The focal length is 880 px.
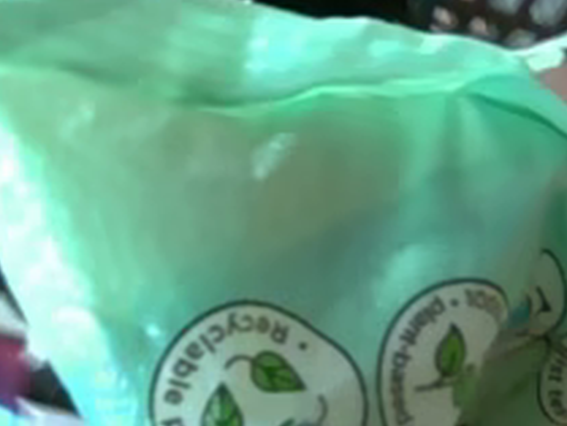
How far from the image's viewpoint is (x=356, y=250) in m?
0.07

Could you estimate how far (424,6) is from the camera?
31.9 cm

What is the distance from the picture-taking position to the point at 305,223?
0.234 feet

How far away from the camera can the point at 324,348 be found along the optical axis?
0.07 m

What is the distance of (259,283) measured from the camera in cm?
6.9

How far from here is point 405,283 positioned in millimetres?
71

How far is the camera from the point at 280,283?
6.9 centimetres

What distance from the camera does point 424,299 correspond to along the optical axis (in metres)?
0.07

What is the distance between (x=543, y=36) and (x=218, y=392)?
0.41 metres

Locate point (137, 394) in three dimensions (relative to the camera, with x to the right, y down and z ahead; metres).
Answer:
(-0.011, 0.014, 0.068)

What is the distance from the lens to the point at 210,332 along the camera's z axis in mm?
68

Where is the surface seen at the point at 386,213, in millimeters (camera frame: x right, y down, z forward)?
(9, 0, 73)

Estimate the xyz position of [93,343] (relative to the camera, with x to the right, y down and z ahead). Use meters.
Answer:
(-0.015, 0.010, 0.070)
